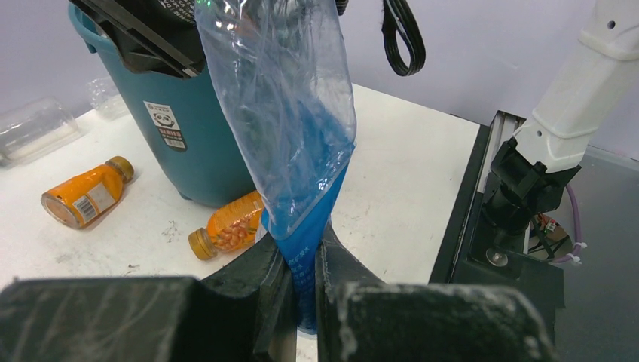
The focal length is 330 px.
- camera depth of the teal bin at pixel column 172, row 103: 12.7 in
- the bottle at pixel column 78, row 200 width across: 2.4 in
